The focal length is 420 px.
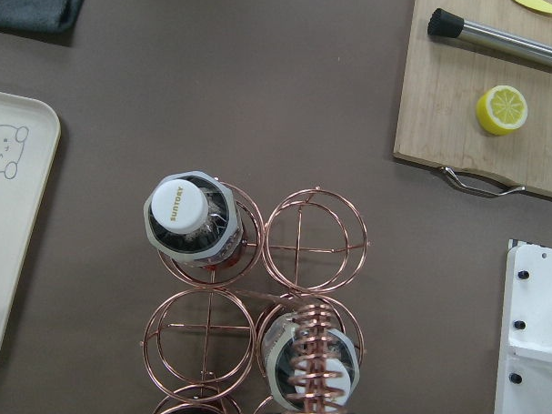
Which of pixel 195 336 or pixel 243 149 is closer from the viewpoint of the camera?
pixel 195 336

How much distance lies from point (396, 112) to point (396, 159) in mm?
63

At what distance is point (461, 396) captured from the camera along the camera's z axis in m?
0.477

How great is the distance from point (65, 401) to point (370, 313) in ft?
1.084

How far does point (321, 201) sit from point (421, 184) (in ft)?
0.426

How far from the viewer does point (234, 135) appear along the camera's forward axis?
0.497 m

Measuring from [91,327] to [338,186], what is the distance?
311 millimetres

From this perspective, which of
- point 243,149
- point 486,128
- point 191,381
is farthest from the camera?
point 486,128

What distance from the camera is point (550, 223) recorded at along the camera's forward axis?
538mm

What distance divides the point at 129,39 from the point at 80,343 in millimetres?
343

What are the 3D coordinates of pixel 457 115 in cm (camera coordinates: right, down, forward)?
(22.8, -11.5, 53.0)

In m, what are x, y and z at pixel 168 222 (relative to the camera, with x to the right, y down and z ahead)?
(-0.070, 0.010, 0.275)

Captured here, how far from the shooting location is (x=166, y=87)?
1.625 ft

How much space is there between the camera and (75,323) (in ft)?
1.417

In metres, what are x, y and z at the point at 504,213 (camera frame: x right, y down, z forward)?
(0.288, 0.008, 0.530)

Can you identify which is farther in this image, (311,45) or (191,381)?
(311,45)

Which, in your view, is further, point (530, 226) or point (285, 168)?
point (530, 226)

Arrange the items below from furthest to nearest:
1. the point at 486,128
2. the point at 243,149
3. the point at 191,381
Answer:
the point at 486,128 → the point at 243,149 → the point at 191,381

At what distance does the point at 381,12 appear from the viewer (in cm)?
56.0

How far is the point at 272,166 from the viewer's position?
49.6 centimetres

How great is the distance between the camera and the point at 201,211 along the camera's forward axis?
0.277 meters

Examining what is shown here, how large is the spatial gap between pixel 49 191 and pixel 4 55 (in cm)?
16.6

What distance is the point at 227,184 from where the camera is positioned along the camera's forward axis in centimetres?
48.4
